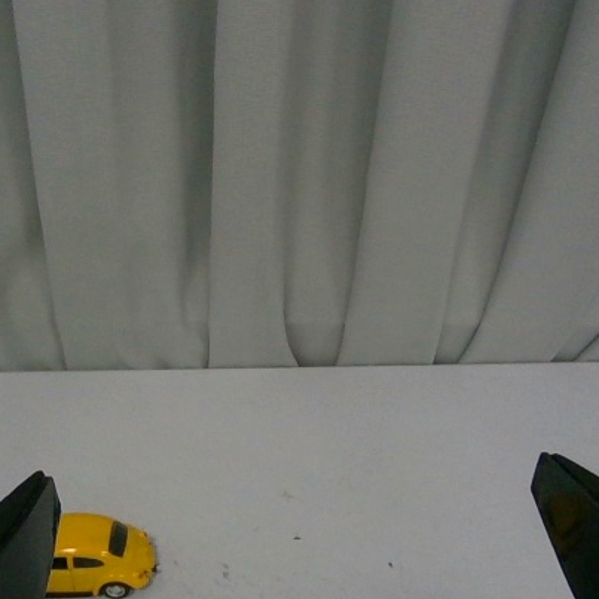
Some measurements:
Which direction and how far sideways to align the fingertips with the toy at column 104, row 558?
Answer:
left: 7.4 centimeters
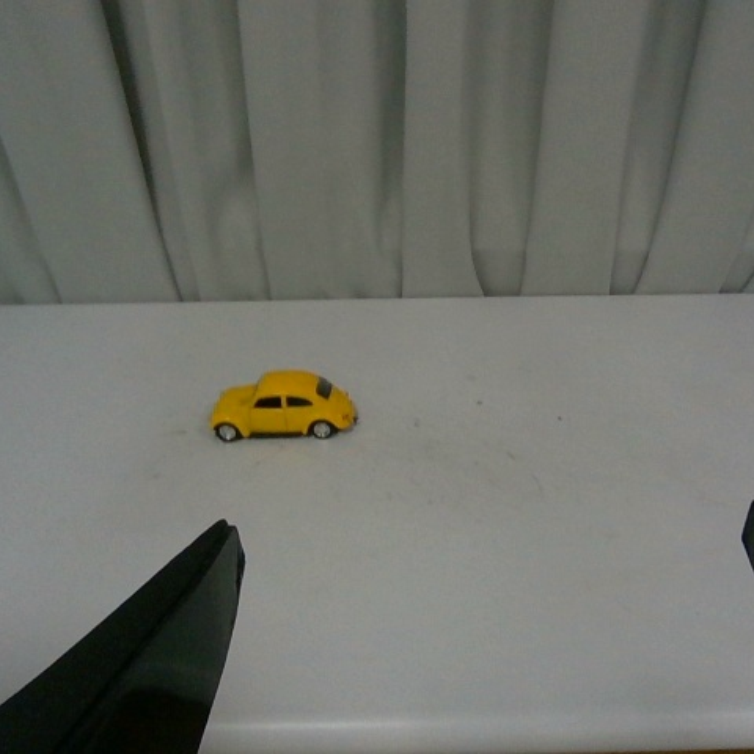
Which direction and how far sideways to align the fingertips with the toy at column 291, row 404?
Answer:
left: 10.6 centimeters
